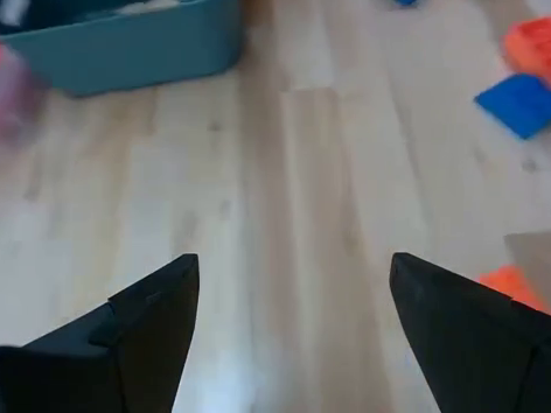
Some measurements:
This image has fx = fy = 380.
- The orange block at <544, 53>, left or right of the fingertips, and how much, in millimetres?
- 198 millimetres to the right.
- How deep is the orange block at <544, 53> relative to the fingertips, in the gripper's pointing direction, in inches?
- About 7.9 inches.
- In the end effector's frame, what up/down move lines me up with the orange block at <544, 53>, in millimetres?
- 68 millimetres up.
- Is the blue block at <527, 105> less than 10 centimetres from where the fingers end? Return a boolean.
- False
